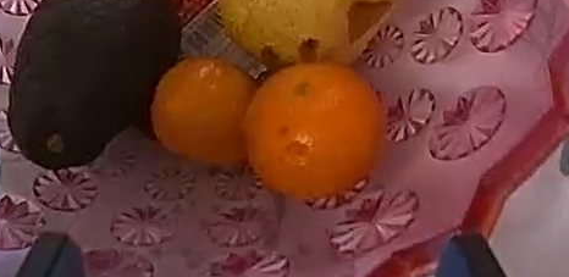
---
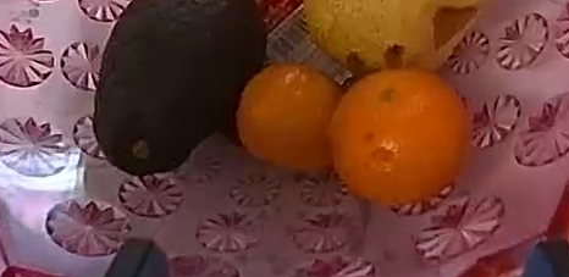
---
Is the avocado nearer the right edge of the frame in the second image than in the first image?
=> yes
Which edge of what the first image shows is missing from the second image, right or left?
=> right
